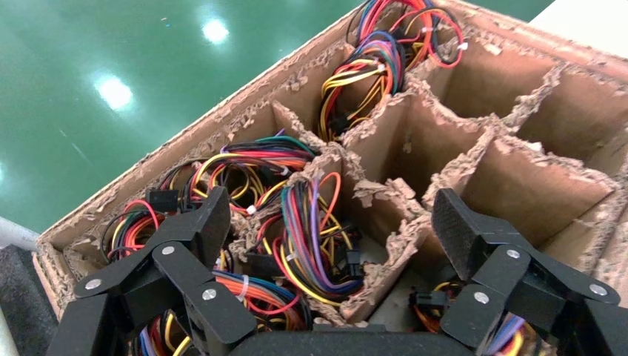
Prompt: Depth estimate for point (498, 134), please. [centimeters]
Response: About 24.8 centimeters.

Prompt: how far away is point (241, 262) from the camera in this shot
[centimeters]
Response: About 20.3 centimeters.

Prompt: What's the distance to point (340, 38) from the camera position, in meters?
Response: About 0.324 meters.

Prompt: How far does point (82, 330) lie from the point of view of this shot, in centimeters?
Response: About 7.7 centimeters.

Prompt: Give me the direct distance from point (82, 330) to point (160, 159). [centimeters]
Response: About 17.7 centimeters.

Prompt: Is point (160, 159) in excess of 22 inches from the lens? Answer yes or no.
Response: No.

